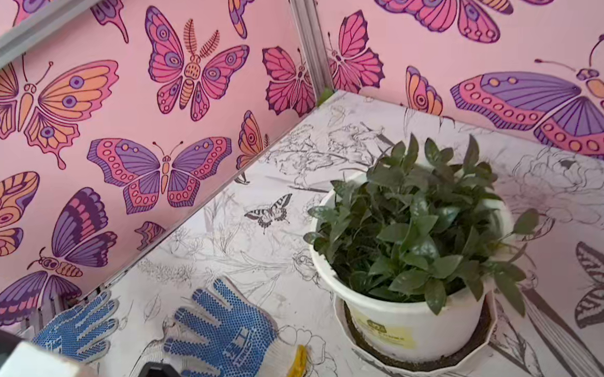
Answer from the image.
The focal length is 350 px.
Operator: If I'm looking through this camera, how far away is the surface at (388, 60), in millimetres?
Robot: 695 millimetres
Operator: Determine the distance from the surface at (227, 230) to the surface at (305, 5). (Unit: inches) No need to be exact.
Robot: 18 inches
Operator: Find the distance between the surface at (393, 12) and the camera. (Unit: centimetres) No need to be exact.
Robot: 63 centimetres
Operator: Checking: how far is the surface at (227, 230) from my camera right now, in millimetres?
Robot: 611 millimetres
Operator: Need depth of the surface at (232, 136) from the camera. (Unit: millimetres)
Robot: 759 millimetres
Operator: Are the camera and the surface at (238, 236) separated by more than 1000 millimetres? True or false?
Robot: False
